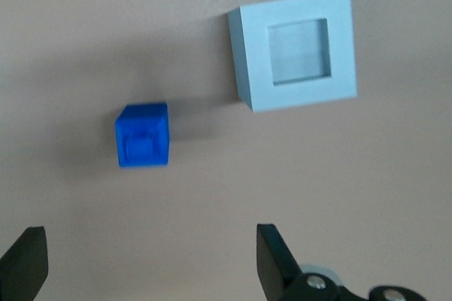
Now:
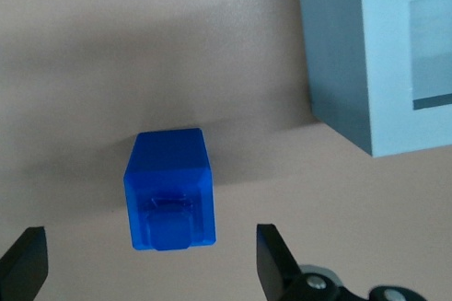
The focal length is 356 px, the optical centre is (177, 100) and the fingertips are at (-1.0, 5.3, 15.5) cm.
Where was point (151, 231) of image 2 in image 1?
[128, 151]
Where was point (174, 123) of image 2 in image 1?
[149, 99]
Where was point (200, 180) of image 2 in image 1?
[158, 123]
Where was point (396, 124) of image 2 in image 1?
[265, 93]
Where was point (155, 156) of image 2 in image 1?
[133, 112]
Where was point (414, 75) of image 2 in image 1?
[274, 67]
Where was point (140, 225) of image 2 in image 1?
[123, 150]
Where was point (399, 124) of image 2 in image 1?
[267, 93]
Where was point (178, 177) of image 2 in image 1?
[146, 122]
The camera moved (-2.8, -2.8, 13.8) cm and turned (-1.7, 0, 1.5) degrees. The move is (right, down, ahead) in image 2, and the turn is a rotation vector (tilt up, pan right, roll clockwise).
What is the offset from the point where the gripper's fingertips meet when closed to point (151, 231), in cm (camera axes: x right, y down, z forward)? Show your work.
Match in image 1: (128, 151)
Lens distortion: small
Corrected for the turn = (128, 151) rotated by (1.7, 0, -1.5) degrees = (129, 142)
Shift in y = 142 - 231 = -89 px
Pixels from centre = 142 - 100 = 42 px
Depth = (focal length * move down - pixels from centre * move ahead) / shift = (356 * (-2.8) - 42 * 13.8) / (-89) = (-996.8 - 579.6) / (-89) = -1576.4 / (-89) = 17.7 cm
Right of the camera = (x - centre x) * depth / focal length = (151 - 177) * 17.7 / 356 = -1.3 cm
Down from the camera = (y - centre y) * depth / focal length = (231 - 100) * 17.7 / 356 = 6.5 cm
From the fingertips = (right, down, depth) - fingertips = (-1.3, 6.5, 17.7) - (-1.0, 5.3, 15.5) = (-0.3, 1.2, 2.2) cm
Between the fingers? no
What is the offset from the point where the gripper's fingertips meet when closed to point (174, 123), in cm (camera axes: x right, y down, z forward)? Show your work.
Match in image 1: (149, 99)
Lens distortion: small
Corrected for the turn = (149, 99) rotated by (1.7, 0, -1.5) degrees = (149, 89)
Shift in y = 89 - 123 = -34 px
Pixels from centre = 89 - 100 = -11 px
Depth = (focal length * move down - pixels from centre * move ahead) / shift = (356 * (-2.8) - (-11) * 13.8) / (-34) = (-996.8 - (-151.8)) / (-34) = -845 / (-34) = 24.9 cm
Right of the camera = (x - centre x) * depth / focal length = (174 - 177) * 24.9 / 356 = -0.2 cm
Down from the camera = (y - centre y) * depth / focal length = (123 - 100) * 24.9 / 356 = 1.6 cm
From the fingertips = (right, down, depth) - fingertips = (-0.2, 1.6, 24.9) - (-1.0, 5.3, 15.5) = (0.8, -3.7, 9.4) cm
Between the fingers? no
